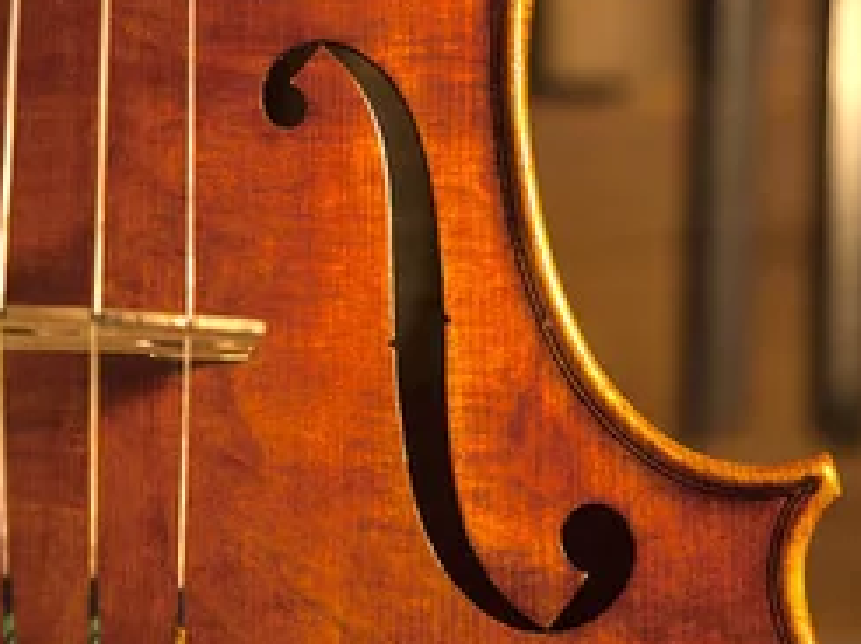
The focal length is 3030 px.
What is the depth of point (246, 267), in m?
0.384
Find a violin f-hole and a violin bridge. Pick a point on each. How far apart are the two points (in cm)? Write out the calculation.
Violin f-hole: pixel (425, 362), depth ≈ 38.5 cm
Violin bridge: pixel (61, 330), depth ≈ 36.0 cm
Offset in the image plane ≈ 4.4 cm
Depth offset = 38.5 - 36.0 = 2.5 cm
Distance = √(offset in the image plane² + depth offset²) = √(4.4² + 2.5²) = 5.1 cm
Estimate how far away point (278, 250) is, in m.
0.386
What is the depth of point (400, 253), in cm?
38.7
